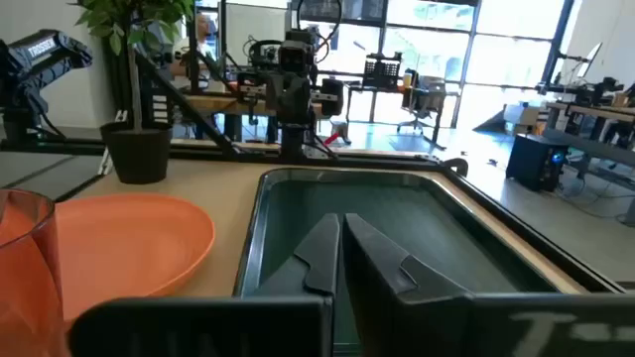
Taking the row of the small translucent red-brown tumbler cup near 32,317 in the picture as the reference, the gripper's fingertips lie above it.
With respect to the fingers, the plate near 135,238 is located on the left.
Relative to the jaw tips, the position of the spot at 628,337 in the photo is lower.
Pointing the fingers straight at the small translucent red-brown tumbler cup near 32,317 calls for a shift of 17.1 centimeters left and 8.2 centimeters down.
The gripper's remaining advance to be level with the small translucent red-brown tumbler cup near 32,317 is 4.6 centimeters.
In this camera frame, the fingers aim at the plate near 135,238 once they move down.
